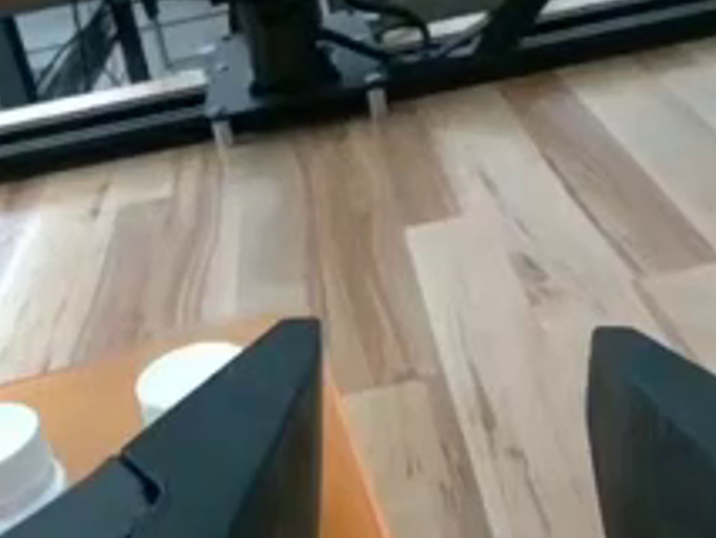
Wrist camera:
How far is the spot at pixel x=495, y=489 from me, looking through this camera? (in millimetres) The depth is 376 millimetres.
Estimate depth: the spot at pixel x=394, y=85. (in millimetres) 747 millimetres, roughly.
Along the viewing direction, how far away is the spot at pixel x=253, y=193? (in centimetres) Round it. It's 65 centimetres away.
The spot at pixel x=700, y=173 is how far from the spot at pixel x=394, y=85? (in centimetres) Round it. Looks like 25 centimetres.
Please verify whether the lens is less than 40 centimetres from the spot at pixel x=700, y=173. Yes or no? no
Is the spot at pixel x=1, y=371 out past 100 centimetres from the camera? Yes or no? no
